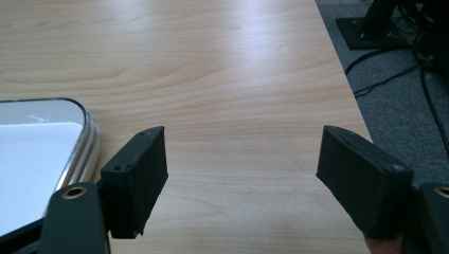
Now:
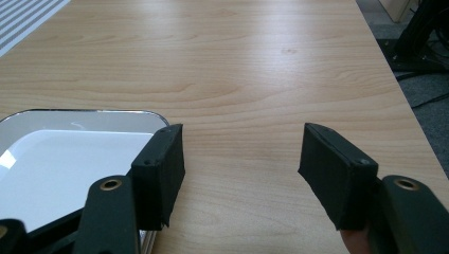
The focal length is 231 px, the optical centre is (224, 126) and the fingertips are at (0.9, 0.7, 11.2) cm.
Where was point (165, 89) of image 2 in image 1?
[99, 75]
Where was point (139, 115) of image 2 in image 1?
[55, 104]
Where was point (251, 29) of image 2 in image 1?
[195, 7]
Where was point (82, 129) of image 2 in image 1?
out of view
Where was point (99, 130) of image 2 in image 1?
[18, 124]
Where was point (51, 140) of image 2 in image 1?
out of view
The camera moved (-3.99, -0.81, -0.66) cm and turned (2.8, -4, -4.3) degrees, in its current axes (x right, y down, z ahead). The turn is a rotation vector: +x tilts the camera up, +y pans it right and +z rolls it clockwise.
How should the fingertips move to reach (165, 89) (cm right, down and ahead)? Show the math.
Same point in image 1: (99, 75)
Lens distortion: small
Corrected for the turn = (99, 75) rotated by (-2.8, 4, 4.3) degrees = (124, 80)
Disparity in x = 124 - 165 = -41 px
Pixels from centre = 124 - 224 = -100 px
Depth = (focal length · move right - pixels from centre · move ahead) / disparity = (231 · (-3.99) - (-100) · (-0.66)) / (-41) = (-921.69 - 66) / (-41) = -987.69 / (-41) = 24.1 cm
Right of the camera = (x - centre x) · depth / focal length = (165 - 224) · 24.1 / 231 = -6.2 cm
Down from the camera = (y - centre y) · depth / focal length = (89 - 126) · 24.1 / 231 = -3.9 cm
Offset = (right, down, depth) - fingertips = (-6.2, -3.9, 24.1) - (0.9, 0.7, 11.2) = (-7.1, -4.6, 12.9) cm
Between the fingers? no
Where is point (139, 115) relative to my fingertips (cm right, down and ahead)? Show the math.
Same point in image 1: (55, 104)
Lens distortion: small
Corrected for the turn = (55, 104) rotated by (-2.8, 4, 4.3) degrees = (81, 105)
Disparity in x = 81 - 139 = -58 px
Pixels from centre = 81 - 224 = -143 px
Depth = (focal length · move right - pixels from centre · move ahead) / disparity = (231 · (-3.99) - (-143) · (-0.66)) / (-58) = (-921.69 - 94.38) / (-58) = -1016.07 / (-58) = 17.5 cm
Right of the camera = (x - centre x) · depth / focal length = (139 - 224) · 17.5 / 231 = -6.4 cm
Down from the camera = (y - centre y) · depth / focal length = (115 - 126) · 17.5 / 231 = -0.8 cm
Offset = (right, down, depth) - fingertips = (-6.4, -0.8, 17.5) - (0.9, 0.7, 11.2) = (-7.3, -1.5, 6.3) cm
Between the fingers? no
